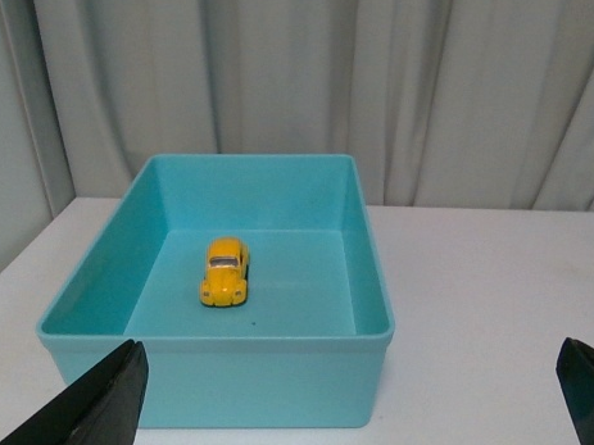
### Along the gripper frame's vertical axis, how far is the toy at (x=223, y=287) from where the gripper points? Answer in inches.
9 down

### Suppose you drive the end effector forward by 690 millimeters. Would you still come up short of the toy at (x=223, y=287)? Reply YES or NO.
NO

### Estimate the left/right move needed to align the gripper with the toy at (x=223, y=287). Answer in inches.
3 left

